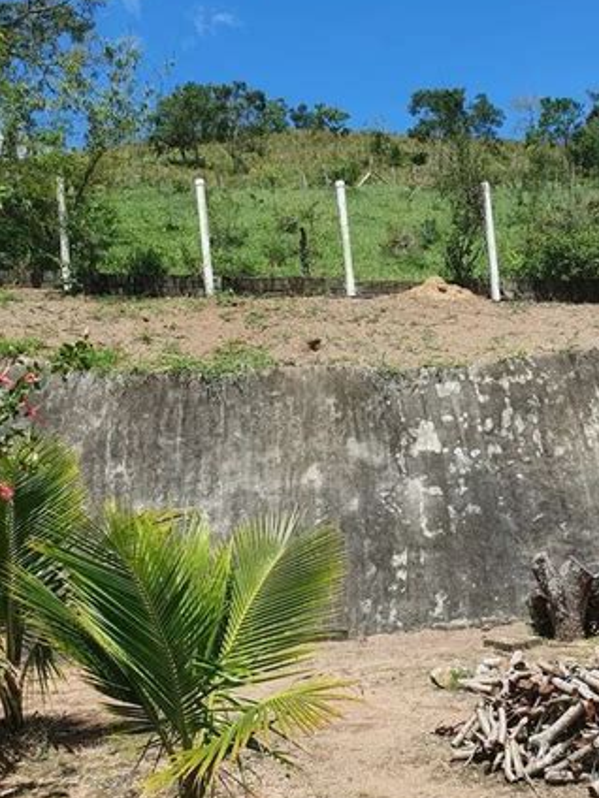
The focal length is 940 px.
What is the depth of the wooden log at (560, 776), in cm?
533.8
